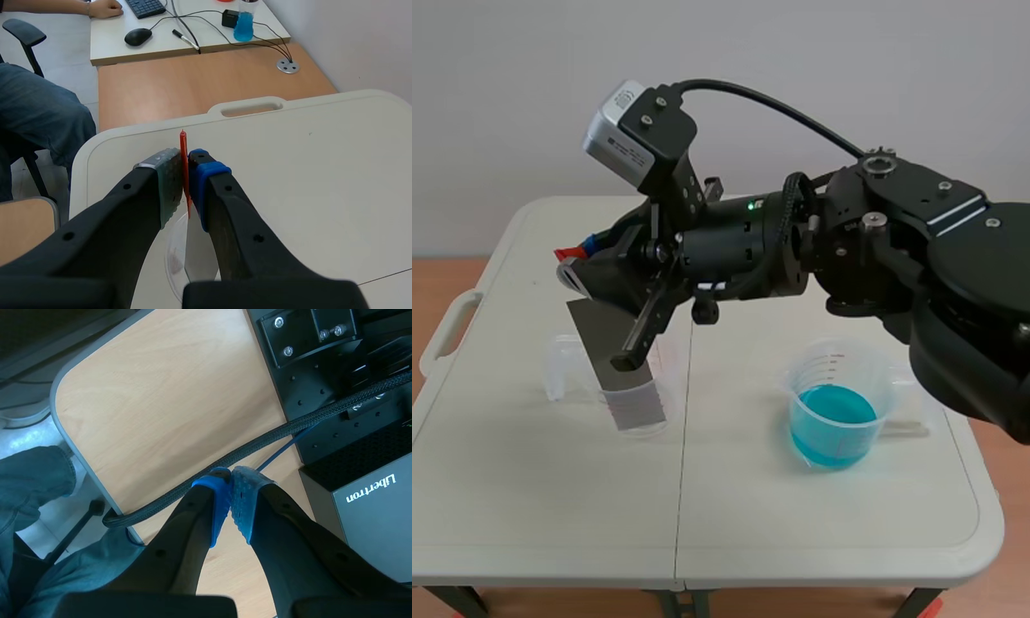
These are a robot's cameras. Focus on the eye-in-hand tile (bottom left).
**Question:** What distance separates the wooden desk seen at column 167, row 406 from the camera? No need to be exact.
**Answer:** 29 cm

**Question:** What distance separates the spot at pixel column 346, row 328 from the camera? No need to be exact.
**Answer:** 23 cm

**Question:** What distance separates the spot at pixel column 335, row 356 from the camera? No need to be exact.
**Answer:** 28 cm

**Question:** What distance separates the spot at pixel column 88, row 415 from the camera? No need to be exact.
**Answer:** 28 cm

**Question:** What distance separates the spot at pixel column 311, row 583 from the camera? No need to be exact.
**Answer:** 7 cm

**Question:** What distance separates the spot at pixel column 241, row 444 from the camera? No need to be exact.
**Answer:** 31 cm

